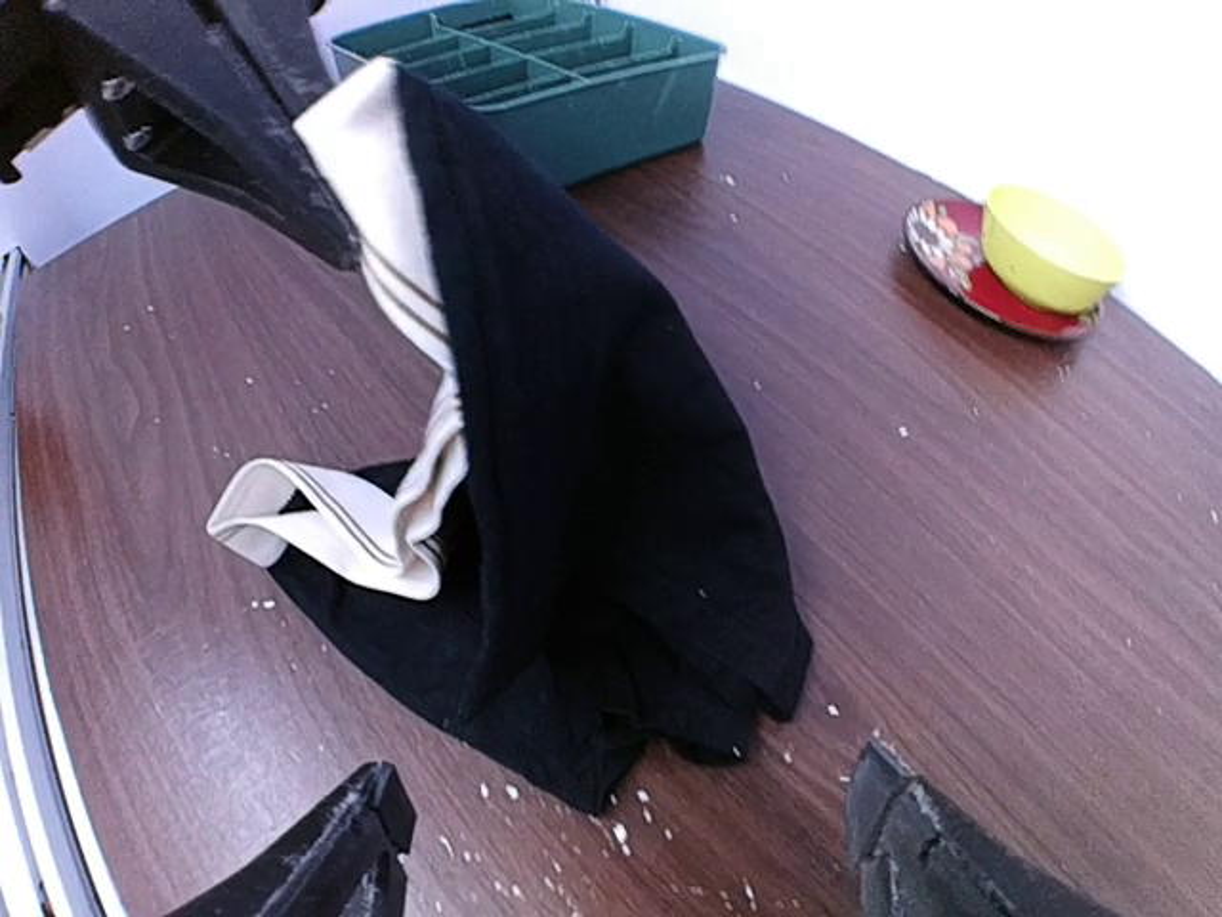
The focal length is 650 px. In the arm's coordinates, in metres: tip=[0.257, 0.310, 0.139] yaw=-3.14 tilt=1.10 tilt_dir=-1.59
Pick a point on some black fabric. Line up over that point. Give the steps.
Black fabric: pixel (613, 610)
Going straight down, the gripper lands at: (622, 856)
Error right in the picture ≈ -0.003 m
Error up in the picture ≈ 0.091 m
Picture right, in the arm's axes = (cos(yaw), sin(yaw)) = (cos(-3.14), sin(-3.14)) = (-1.000, -0.002)
Picture up, in the arm's axes = (-sin(yaw), cos(yaw)) = (0.002, -1.000)
Move = error right × picture right + error up × picture up = -0.003 × (-1.000, -0.002) + 0.091 × (0.002, -1.000) = (0.003, -0.091) m
New position = tip + move = (0.257, 0.310) + (0.003, -0.091) = (0.260, 0.219) m
Distance to move = √(0.003² + (-0.091)²) = 0.091 m
Lined up to begin with (within 0.02 m)? 0.091 ≥ 0.02, so no
